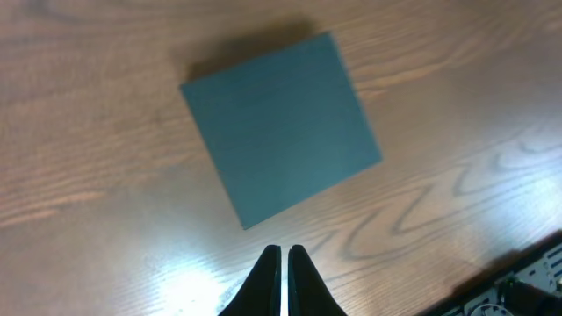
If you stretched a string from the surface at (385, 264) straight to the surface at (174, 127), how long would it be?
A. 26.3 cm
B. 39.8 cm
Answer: B. 39.8 cm
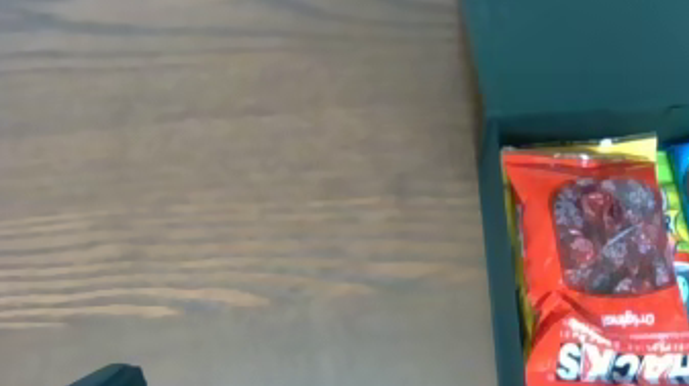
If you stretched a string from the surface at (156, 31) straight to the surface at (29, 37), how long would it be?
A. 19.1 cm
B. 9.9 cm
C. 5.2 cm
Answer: B. 9.9 cm
